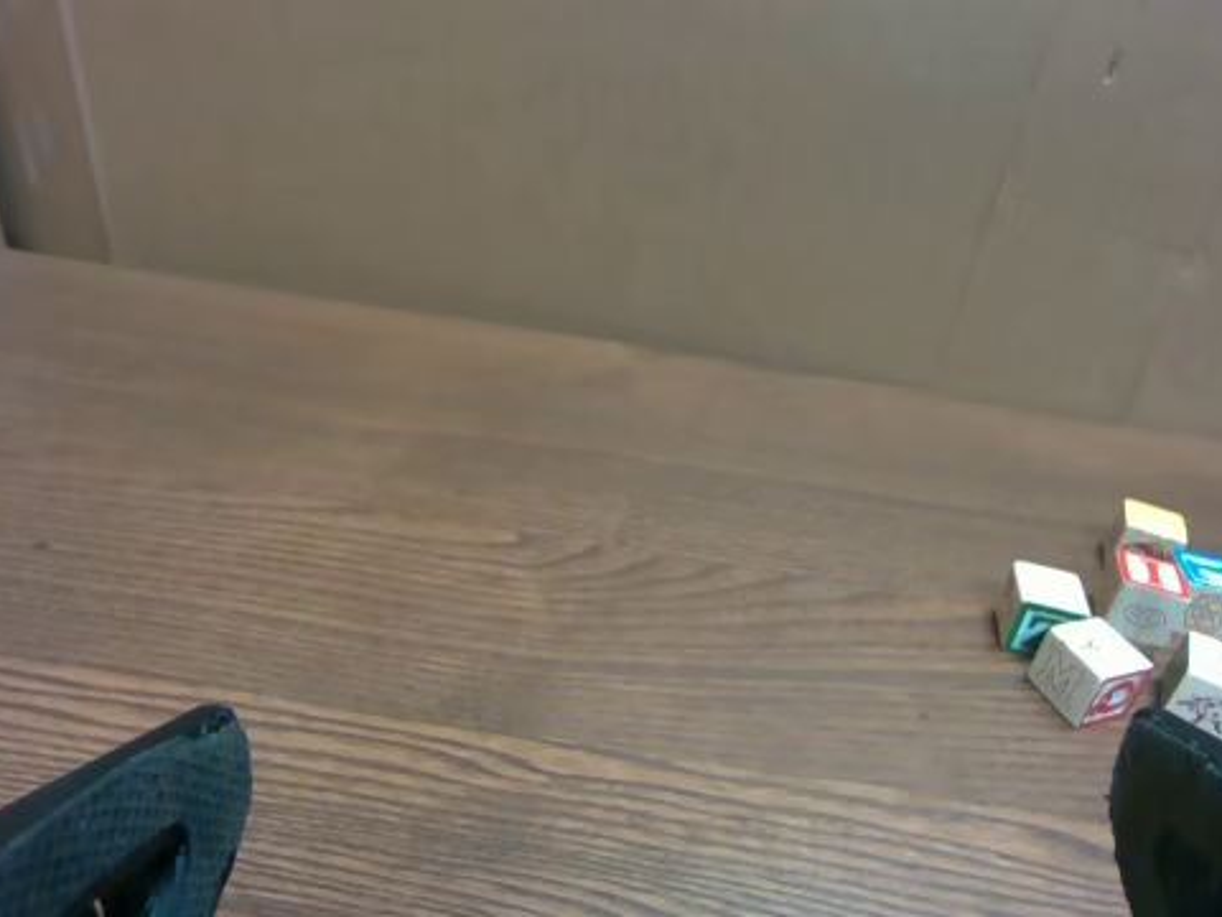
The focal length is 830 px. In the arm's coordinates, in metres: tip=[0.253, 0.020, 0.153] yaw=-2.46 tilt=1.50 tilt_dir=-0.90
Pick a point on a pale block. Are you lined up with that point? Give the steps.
Pale block: at (1215, 678)
Spot straight below the gripper: below the image
Error right in the image ~ 0.244 m
Error up in the image ~ 0.177 m
Image right, in the arm's axes = (cos(yaw), sin(yaw)) = (cos(-2.46), sin(-2.46)) = (-0.777, -0.630)
Image up, in the arm's axes = (-sin(yaw), cos(yaw)) = (0.630, -0.777)
Move = error right * image right + error up * image up = 0.244 * (-0.777, -0.630) + 0.177 * (0.630, -0.777) = (-0.078, -0.291) m
Target = tip + move = (0.253, 0.020) + (-0.078, -0.291) = (0.175, -0.271) m
Distance to move = sqrt((-0.078)**2 + (-0.291)**2) = 0.301 m
Lined up (within 0.02 m)? 0.301 >= 0.02, so no
